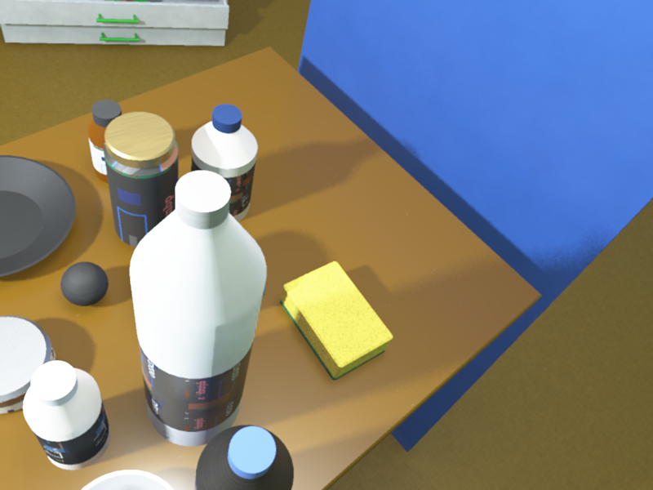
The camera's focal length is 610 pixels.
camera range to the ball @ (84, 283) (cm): 58.7
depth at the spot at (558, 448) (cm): 146.8
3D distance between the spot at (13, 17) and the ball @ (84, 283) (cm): 156.9
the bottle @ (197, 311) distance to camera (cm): 36.8
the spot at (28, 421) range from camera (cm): 45.6
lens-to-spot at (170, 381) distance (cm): 44.5
